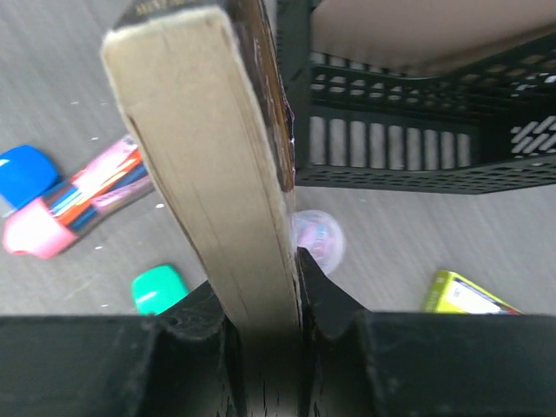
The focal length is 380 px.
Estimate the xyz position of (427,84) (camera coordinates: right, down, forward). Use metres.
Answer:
(0.138, -0.114, 0.345)

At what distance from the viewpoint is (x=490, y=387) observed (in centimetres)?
3.0

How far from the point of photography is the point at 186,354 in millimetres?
45

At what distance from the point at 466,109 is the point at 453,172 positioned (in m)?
0.125

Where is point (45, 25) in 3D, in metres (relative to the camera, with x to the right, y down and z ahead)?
(-0.201, -0.158, 0.323)

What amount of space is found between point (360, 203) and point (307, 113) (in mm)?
143

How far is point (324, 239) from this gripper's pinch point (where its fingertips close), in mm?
191

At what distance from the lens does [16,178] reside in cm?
28.9

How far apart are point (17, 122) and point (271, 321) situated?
1.095ft

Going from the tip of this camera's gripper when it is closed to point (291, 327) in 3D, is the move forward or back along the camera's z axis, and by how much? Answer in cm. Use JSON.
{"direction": "back", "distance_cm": 7.2}

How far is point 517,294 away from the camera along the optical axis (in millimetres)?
460

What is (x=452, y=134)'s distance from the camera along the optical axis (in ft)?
1.455

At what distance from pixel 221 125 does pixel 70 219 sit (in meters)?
0.284

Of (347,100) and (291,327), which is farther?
(347,100)

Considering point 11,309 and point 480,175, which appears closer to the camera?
point 11,309

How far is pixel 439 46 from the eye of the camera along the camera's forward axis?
1.117 ft

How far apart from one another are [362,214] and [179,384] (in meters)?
0.371

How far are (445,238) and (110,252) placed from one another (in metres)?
0.356

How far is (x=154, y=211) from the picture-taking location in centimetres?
33.9

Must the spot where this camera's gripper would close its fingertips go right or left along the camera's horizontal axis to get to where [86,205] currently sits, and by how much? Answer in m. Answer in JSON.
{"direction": "left", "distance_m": 0.145}

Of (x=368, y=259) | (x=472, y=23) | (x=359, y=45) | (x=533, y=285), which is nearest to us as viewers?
(x=472, y=23)

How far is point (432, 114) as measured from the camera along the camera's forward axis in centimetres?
42.1

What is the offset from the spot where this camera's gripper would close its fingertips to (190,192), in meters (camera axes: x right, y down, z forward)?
(-0.010, -0.020, -0.097)

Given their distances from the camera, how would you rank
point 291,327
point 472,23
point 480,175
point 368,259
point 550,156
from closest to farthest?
point 291,327 < point 550,156 < point 472,23 < point 480,175 < point 368,259

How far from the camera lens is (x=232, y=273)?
6.6cm

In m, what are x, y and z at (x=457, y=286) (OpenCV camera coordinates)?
(0.195, 0.084, 0.404)
